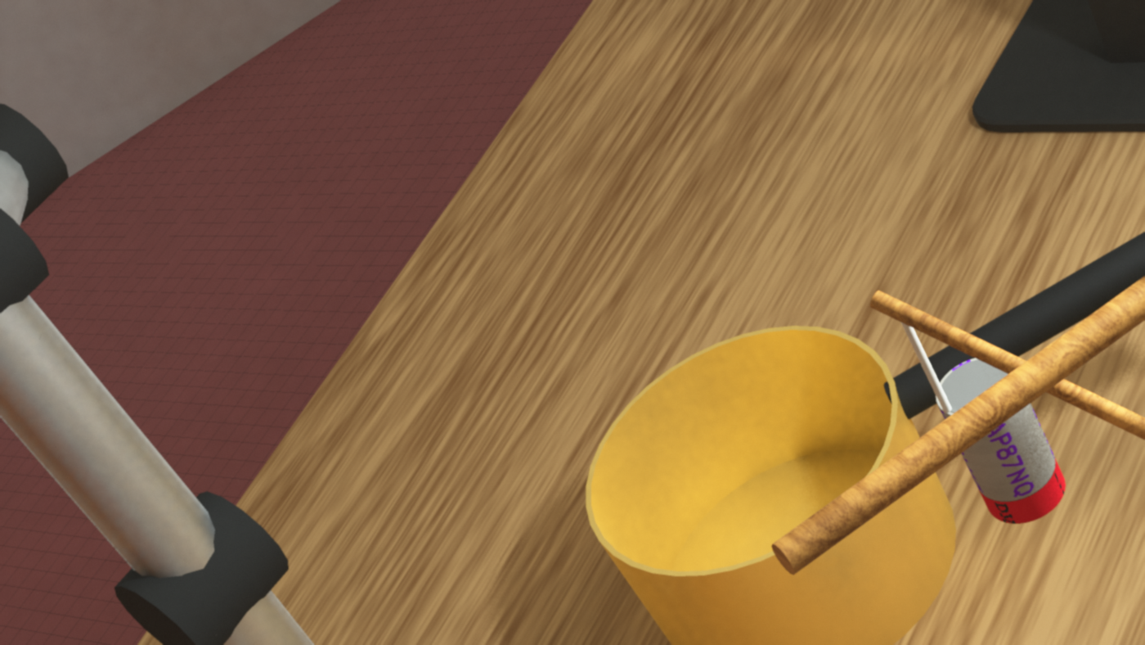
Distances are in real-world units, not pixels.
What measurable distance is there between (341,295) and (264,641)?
2253 mm

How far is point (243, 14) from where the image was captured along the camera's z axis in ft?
13.066

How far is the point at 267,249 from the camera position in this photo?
3.483 meters

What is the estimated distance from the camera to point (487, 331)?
1.435 m

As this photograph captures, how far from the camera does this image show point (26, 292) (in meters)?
0.937

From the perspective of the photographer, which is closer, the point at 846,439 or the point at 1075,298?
the point at 1075,298

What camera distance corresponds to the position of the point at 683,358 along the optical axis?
132.1cm

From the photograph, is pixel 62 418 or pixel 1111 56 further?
pixel 1111 56

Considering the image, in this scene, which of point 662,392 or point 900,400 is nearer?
point 900,400

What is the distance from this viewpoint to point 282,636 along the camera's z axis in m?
1.052

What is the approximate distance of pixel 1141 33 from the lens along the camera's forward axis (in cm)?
130.1

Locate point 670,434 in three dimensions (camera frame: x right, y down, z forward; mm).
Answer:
(53, 61, 1173)

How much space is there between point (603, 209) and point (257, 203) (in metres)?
2.201

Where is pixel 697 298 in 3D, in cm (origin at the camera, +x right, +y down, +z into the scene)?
(7.8, -1.5, 135.9)

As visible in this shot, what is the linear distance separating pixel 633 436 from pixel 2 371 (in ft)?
1.176

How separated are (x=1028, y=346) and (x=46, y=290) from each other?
9.491 ft

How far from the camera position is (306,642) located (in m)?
1.070
